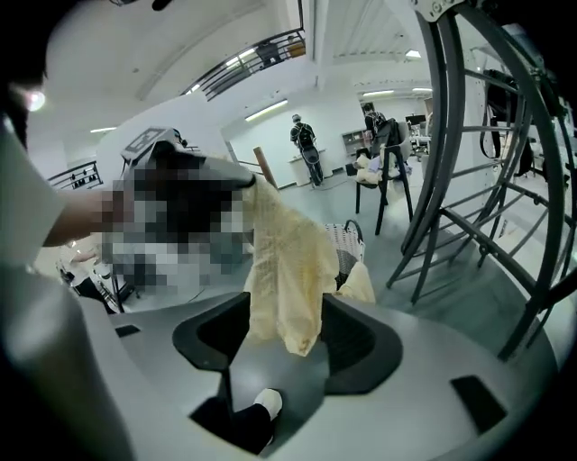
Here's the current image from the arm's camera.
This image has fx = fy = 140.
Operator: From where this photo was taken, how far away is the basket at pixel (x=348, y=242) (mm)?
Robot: The depth is 558 mm.
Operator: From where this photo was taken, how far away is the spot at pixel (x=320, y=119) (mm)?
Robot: The depth is 3235 mm.
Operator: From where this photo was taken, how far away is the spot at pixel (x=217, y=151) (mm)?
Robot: The depth is 1384 mm.
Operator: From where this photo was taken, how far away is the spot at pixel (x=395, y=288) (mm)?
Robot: The depth is 578 mm.
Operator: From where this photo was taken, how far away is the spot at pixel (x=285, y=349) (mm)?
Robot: The depth is 516 mm.
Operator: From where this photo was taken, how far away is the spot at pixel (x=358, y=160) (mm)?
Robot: The depth is 923 mm.
